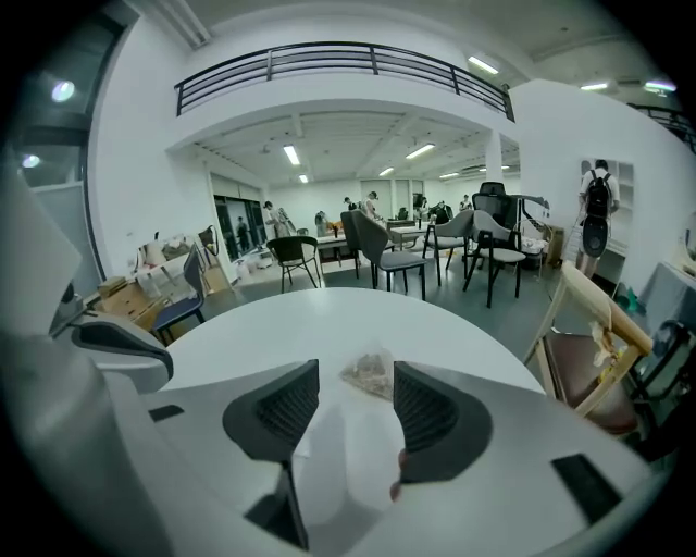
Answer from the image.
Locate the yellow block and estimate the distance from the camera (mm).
not in view
